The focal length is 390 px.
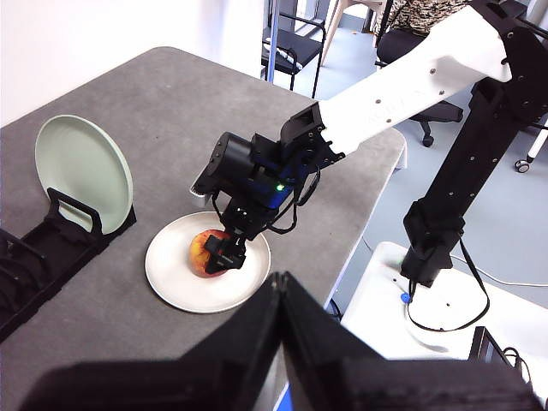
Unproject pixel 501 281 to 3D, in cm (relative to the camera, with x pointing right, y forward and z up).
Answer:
(90.9, 161.0, -31.0)

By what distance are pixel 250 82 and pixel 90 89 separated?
39.9 centimetres

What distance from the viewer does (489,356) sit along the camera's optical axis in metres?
0.506

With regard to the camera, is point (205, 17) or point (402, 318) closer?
point (402, 318)

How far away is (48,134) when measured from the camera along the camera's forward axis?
2.055 ft

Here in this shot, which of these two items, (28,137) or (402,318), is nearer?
(402,318)

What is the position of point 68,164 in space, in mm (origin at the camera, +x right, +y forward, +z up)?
(-351, 648, 69)

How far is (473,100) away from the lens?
0.466m

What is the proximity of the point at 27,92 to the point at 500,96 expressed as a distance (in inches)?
35.97

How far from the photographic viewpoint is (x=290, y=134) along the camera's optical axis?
1.489 feet

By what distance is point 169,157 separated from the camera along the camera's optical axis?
821 mm

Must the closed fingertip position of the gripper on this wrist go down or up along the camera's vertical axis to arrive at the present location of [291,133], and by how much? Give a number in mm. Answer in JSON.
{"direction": "up", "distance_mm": 115}

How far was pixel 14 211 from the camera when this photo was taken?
693mm

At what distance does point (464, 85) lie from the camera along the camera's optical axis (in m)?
0.403

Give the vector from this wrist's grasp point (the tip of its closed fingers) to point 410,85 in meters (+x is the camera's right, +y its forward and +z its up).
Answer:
(0.134, 0.281, 0.155)

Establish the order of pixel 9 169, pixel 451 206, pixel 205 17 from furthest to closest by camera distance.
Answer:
pixel 205 17 > pixel 9 169 > pixel 451 206

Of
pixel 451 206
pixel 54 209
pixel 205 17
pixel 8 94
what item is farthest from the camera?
pixel 205 17

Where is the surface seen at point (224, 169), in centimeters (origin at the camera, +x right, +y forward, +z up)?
(-6.8, 47.7, 4.6)

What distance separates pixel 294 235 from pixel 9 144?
24.35 inches

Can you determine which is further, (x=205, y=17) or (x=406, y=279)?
(x=205, y=17)

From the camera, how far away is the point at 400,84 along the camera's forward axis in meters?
0.405

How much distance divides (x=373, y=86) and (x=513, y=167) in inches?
85.58

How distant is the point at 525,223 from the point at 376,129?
72.24 inches

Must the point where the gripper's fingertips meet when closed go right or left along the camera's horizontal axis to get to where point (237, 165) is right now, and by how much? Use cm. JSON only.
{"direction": "left", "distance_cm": 5.3}

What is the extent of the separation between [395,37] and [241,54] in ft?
3.262

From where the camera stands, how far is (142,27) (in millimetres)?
1063

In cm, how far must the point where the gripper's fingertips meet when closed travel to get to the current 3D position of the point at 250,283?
51.2
